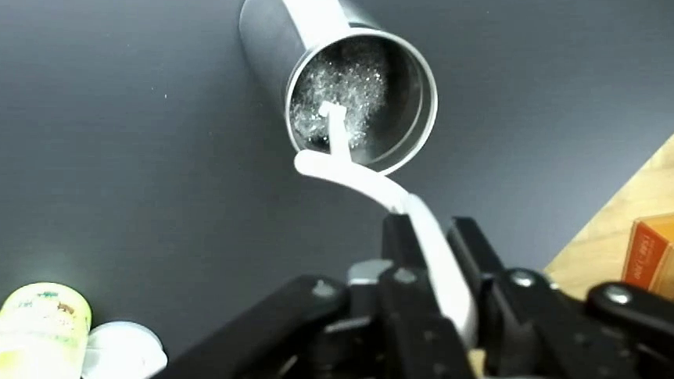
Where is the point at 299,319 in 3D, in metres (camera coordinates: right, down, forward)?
(-0.007, 0.025, 0.110)

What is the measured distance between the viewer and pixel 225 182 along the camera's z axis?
56.0 cm

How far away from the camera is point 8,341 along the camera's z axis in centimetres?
48.8

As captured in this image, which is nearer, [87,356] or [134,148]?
[134,148]

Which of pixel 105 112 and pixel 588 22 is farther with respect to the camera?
pixel 588 22

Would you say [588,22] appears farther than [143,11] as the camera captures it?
Yes

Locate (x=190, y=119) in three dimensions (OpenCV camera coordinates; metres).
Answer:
(-0.134, -0.064, 0.523)

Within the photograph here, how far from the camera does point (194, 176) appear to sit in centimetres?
54.9

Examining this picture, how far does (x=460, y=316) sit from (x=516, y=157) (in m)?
0.522

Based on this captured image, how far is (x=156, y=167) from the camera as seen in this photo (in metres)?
0.537

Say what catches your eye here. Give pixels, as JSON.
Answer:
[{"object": "bottle brush", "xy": [357, 176]}]

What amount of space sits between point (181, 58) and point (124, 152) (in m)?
0.102

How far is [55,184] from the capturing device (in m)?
0.522

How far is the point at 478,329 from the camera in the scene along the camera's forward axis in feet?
0.450

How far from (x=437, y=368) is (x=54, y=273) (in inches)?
21.91

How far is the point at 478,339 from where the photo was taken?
0.137 m

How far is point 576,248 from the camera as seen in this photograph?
1.734 meters

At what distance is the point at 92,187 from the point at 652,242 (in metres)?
1.615
